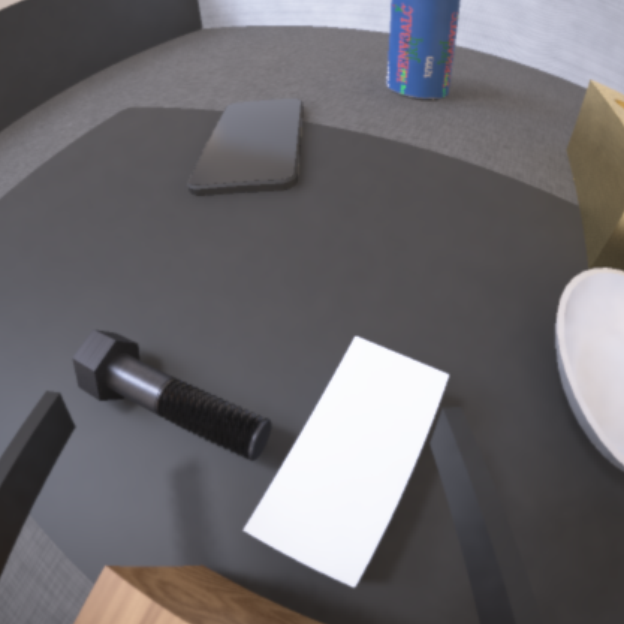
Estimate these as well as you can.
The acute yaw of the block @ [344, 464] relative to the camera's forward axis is 30 degrees.
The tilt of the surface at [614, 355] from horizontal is 0 degrees.
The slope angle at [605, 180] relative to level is 90 degrees.
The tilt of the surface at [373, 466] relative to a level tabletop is 0 degrees.
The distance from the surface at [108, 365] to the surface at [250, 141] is 19 cm.
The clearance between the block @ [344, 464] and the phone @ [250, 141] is 12 cm.
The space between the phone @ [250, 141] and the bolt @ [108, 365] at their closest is 11 cm.
